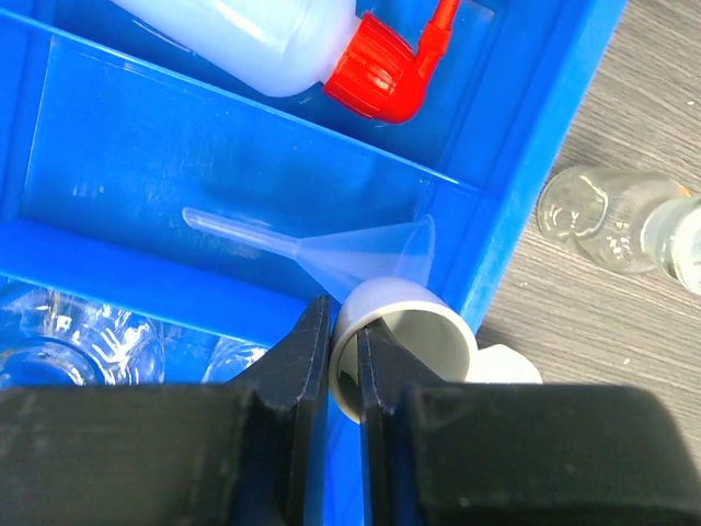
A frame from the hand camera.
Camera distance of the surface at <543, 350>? Roughly 0.258 m
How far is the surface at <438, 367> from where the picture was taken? Roughly 0.143 m
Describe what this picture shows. A dark gripper holds a white cup-like object over a divided blue tray containing a funnel, a red-topped bottle and clear glassware, with a glass bottle on the surface beside it.
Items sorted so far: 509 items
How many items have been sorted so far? 509 items
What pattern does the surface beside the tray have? It has a greyish-brown wood-grain pattern.
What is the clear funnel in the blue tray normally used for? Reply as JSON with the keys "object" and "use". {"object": "funnel", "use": "guiding liquid or powder into a container with a narrow opening"}
